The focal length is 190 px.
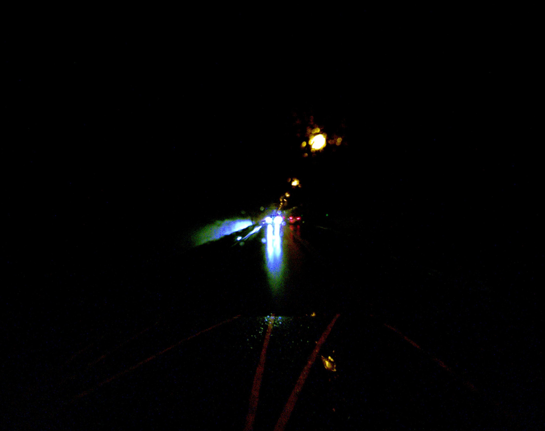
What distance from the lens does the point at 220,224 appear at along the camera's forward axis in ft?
40.6

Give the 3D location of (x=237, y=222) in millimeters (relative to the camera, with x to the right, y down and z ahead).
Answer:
(-3326, 469, 17773)

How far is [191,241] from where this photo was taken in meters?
8.00

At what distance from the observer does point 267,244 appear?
11.1m

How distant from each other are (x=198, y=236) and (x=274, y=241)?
4931 mm

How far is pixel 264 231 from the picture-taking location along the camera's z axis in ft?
67.0

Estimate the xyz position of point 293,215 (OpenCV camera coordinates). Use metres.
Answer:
(3.35, -0.39, 32.18)

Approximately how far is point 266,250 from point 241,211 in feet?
39.1

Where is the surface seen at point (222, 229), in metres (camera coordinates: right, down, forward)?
(-3.42, 0.81, 12.90)

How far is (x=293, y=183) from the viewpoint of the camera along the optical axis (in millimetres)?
19578

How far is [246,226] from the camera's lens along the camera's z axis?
72.6 feet

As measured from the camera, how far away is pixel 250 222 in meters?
27.0

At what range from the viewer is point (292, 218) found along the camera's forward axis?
3200 centimetres

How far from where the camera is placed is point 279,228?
23685 millimetres
